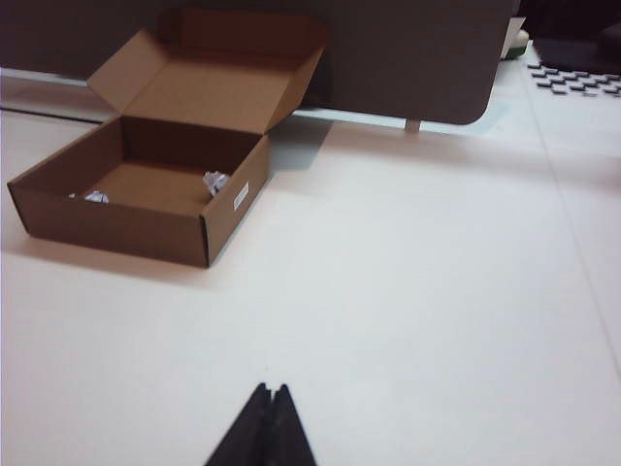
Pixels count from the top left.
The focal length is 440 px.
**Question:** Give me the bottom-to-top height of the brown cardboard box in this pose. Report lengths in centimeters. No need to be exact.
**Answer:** I'd say 14 cm.

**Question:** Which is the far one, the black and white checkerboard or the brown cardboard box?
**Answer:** The black and white checkerboard is deeper.

